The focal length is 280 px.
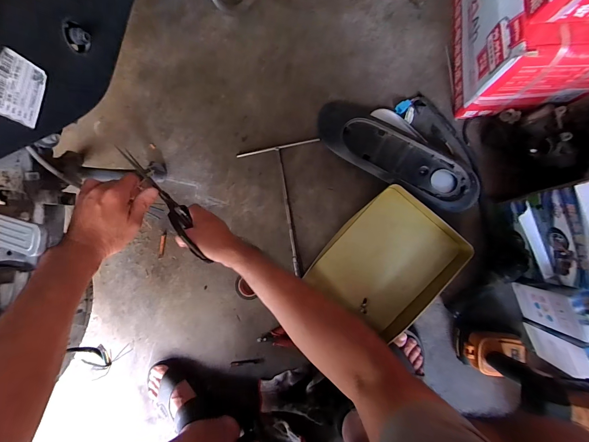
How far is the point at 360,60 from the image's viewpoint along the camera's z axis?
649 millimetres

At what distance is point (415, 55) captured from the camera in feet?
2.075

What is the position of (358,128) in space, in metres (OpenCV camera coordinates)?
(0.136, -0.198, 0.598)

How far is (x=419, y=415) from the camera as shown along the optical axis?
25.1cm

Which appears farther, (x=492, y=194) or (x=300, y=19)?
(x=300, y=19)

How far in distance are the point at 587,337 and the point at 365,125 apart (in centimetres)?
53.4

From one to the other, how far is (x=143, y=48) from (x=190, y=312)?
2.213 ft

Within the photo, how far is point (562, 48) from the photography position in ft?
1.331

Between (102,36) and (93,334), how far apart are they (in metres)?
0.661

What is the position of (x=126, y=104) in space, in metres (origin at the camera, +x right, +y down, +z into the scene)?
(-0.426, -0.296, 0.708)

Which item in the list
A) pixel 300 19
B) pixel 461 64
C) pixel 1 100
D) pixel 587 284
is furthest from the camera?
pixel 300 19

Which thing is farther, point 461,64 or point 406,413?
point 461,64

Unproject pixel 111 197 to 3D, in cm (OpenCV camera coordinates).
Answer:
(-24.4, -3.2, 37.3)

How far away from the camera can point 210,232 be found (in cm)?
41.0

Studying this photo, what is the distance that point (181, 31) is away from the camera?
70.6 cm

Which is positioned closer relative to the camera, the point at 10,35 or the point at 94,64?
the point at 10,35

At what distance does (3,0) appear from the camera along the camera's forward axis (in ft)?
1.128

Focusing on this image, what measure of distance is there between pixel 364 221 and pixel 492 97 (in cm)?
33.5

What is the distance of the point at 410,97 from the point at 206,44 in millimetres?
506

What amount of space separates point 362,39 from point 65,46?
57.4 cm

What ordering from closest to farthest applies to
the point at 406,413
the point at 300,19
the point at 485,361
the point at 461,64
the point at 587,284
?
the point at 406,413 < the point at 587,284 < the point at 485,361 < the point at 461,64 < the point at 300,19

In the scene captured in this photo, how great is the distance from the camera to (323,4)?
2.145ft

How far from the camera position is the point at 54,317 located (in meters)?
0.301
